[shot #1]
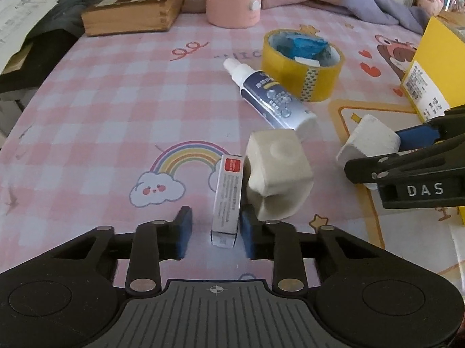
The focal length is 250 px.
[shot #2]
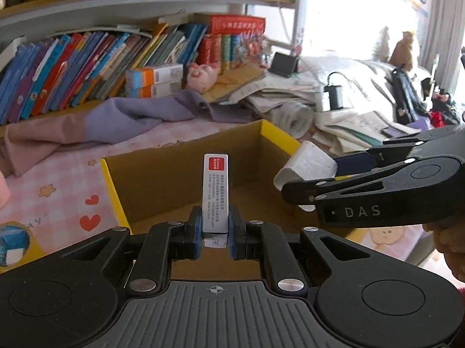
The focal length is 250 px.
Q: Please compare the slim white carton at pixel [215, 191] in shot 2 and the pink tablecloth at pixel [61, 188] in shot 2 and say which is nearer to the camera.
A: the slim white carton
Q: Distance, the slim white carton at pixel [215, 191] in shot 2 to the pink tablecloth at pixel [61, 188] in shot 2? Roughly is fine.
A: approximately 15 in
